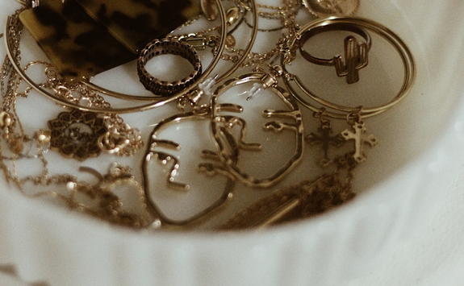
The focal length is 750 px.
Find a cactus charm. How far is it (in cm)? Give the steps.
Location: (352, 60)
Opposite edges: (346, 81), (357, 40)
Apparent size = √((357 - 346)² + (81 - 40)²) = 42 px
True size ≈ 1.4 cm
Distance = focal length × true size / apparent size = 750 × 1.4 / 42 = 25.0 cm
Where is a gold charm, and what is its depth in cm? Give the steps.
Location: (77, 134)
Opposite edges: (52, 133), (106, 132)
Apparent size = √((106 - 52)² + (133 - 132)²) = 54 px
True size ≈ 1.7 cm
Distance = focal length × true size / apparent size = 750 × 1.7 / 54 = 23.6 cm
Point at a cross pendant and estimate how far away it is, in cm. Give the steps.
Location: (324, 139)
Opposite edges: (322, 122), (327, 163)
Apparent size = √((327 - 322)² + (163 - 122)²) = 41 px
True size ≈ 1.3 cm
Distance = focal length × true size / apparent size = 750 × 1.3 / 41 = 23.8 cm
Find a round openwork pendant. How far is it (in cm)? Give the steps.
Location: (246, 131)
Opposite edges: (236, 77), (275, 183)
Apparent size = √((275 - 236)² + (183 - 77)²) = 113 px
True size ≈ 3.5 cm
Distance = focal length × true size / apparent size = 750 × 3.5 / 113 = 23.2 cm
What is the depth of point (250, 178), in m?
0.225
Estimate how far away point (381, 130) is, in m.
0.237
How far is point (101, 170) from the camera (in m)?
0.232
